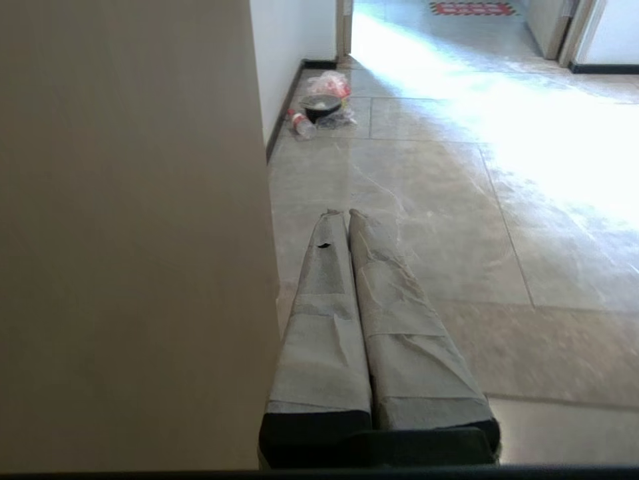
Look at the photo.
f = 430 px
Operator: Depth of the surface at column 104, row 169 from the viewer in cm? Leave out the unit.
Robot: 22.6
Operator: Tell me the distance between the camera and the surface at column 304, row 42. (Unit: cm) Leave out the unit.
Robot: 223.3
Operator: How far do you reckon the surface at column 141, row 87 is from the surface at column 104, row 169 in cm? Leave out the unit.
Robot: 6.6
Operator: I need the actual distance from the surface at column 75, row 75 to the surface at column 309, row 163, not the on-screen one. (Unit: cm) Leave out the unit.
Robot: 137.5
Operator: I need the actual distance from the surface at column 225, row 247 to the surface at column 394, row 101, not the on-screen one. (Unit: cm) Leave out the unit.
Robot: 170.4
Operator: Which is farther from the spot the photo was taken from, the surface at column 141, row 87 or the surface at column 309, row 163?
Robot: surface at column 309, row 163
